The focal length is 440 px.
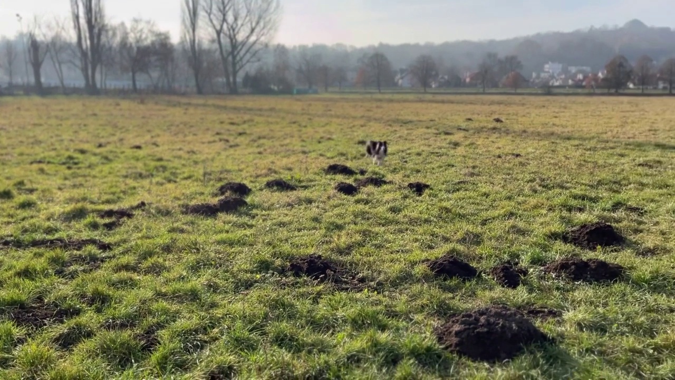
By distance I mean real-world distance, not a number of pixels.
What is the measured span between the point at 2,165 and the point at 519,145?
14.8m

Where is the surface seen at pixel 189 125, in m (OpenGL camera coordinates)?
(-7.63, 3.33, -22.88)

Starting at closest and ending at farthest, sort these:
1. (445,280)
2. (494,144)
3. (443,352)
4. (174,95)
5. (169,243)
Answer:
(443,352) → (445,280) → (169,243) → (494,144) → (174,95)

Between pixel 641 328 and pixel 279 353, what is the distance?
2958 millimetres

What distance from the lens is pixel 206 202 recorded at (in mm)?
8047

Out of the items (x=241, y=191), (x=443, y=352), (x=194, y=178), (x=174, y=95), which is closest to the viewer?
(x=443, y=352)

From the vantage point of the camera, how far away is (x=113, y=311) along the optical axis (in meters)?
4.20

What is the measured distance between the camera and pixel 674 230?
5.71 meters

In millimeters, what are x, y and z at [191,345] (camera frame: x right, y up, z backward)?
(-1217, -1292, -3688)

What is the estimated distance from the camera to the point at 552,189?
813 cm

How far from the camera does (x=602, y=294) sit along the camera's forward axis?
4148 millimetres

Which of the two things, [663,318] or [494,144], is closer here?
[663,318]

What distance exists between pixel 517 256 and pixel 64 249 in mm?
5732

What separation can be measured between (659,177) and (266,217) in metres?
7.78

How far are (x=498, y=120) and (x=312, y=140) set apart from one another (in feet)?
33.1

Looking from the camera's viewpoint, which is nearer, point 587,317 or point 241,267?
point 587,317

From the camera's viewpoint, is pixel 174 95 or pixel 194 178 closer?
pixel 194 178

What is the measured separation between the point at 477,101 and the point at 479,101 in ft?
0.54

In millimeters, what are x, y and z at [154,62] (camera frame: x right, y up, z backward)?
(-29293, 20417, -71062)

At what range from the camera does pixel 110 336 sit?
3717 mm

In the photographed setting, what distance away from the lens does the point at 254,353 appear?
3.51m

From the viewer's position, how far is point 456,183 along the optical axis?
29.2ft

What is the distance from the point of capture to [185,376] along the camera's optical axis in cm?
327
